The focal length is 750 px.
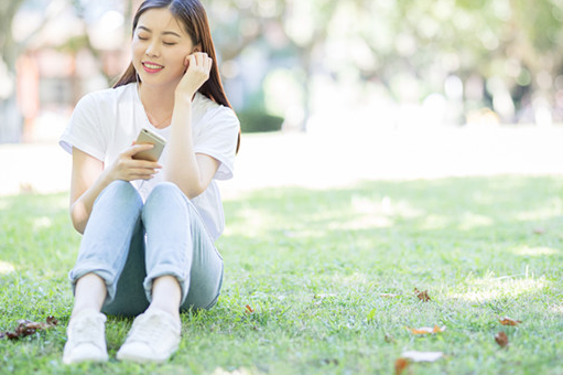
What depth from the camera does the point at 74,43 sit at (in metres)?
26.0

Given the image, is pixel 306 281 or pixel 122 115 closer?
pixel 122 115

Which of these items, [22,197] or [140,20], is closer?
[140,20]

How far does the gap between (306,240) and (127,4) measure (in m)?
19.2

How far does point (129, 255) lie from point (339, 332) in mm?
972

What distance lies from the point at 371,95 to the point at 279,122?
1900cm

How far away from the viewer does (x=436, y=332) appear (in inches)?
126

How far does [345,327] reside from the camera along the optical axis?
11.1 ft

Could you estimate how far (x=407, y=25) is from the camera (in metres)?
36.0

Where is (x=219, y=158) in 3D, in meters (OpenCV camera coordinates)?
(-0.28, -0.13, 3.43)

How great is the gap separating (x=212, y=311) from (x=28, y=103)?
108 feet

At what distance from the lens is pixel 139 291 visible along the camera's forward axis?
10.9 feet

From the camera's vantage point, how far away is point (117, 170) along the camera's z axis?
10.3 ft

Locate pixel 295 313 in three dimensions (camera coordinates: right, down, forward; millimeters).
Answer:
(71, 621, 3697)

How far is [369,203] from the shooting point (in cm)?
834

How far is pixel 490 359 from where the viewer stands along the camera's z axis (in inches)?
110

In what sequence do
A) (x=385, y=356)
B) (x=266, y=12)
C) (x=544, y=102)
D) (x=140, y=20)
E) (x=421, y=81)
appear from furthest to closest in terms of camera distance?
(x=421, y=81) → (x=544, y=102) → (x=266, y=12) → (x=140, y=20) → (x=385, y=356)

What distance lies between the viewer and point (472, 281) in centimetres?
439

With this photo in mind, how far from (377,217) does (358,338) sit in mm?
4229

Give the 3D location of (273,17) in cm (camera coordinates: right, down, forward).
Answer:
(-29, -652, 2882)

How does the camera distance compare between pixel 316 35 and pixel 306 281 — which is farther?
pixel 316 35

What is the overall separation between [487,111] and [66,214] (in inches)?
1293

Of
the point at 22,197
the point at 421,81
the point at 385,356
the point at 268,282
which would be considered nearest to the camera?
the point at 385,356
